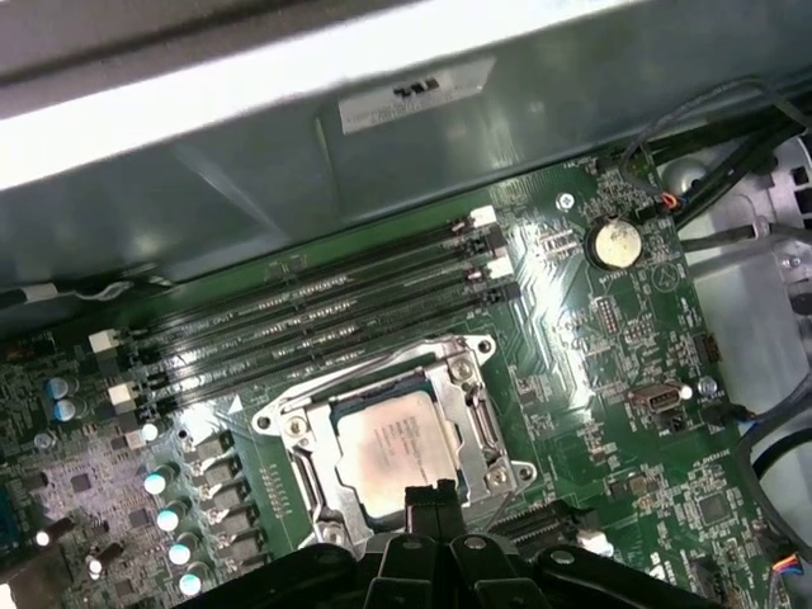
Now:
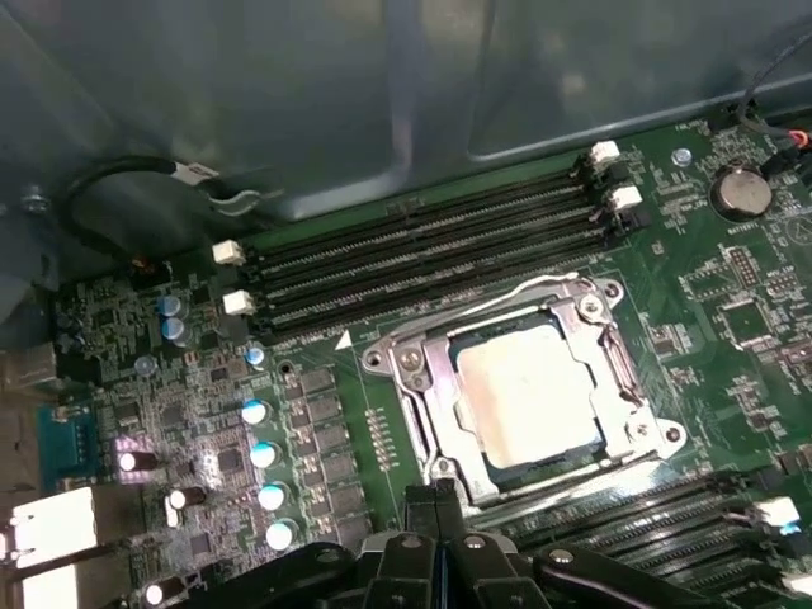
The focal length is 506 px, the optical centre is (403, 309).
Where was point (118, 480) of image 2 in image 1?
[39, 544]
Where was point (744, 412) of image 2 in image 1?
[588, 450]
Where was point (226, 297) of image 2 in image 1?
[111, 389]
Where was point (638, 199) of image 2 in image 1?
[510, 270]
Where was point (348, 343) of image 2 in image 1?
[239, 407]
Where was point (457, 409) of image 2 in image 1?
[338, 468]
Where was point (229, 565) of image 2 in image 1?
[152, 601]
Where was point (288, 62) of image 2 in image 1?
[118, 230]
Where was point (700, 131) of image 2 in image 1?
[588, 169]
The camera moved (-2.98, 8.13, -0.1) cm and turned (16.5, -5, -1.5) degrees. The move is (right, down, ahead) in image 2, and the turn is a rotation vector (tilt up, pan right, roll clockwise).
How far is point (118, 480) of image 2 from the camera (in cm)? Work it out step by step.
Match in image 1: (39, 544)
Lens distortion: small
With the camera's turn undone = (39, 544) rotated by (-16.5, 5, 1.5) degrees = (32, 719)
Shift in y = 719 - 480 = 239 px
Pixels from centre = 719 - 309 = 410 px
Depth = (focal length * move down - pixels from centre * move ahead) / shift = (506 * 8.13 - 410 * (-0.1)) / 239 = (4113.78 - (-41)) / 239 = 4154.78 / 239 = 17.4 cm
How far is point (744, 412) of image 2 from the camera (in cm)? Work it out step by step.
Match in image 1: (588, 450)
Lens distortion: small
With the camera's turn undone = (588, 450) rotated by (-16.5, 5, 1.5) degrees = (664, 643)
Shift in y = 643 - 412 = 231 px
Pixels from centre = 643 - 309 = 334 px
Depth = (focal length * move down - pixels from centre * move ahead) / shift = (506 * 8.13 - 334 * (-0.1)) / 231 = (4113.78 - (-33.4)) / 231 = 4147.18 / 231 = 18.0 cm
